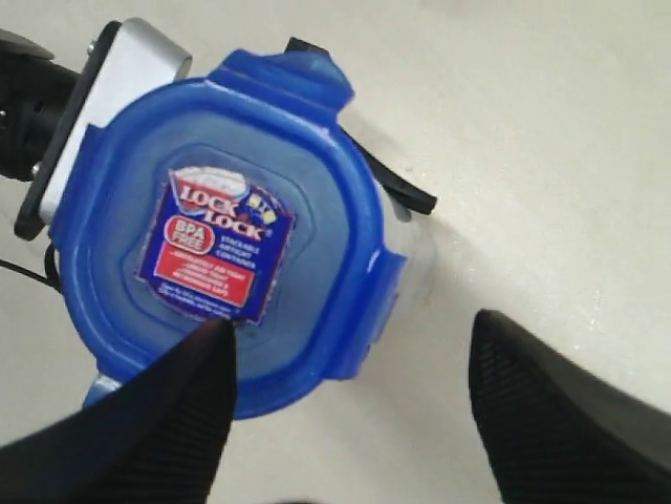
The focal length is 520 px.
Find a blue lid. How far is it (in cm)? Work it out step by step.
Pixel: (222, 200)
Edge pixels: (175, 83), (273, 409)
Size in pixels = √((273 − 175)² + (409 − 83)²) = 340 px
Real size ≈ 9.1 cm
Distance from the camera = focal length × real size ÷ size in pixels = 520 × 9.1 ÷ 340 = 13.9 cm
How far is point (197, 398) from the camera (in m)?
0.093
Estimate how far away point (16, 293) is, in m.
0.379
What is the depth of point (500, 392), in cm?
10.1
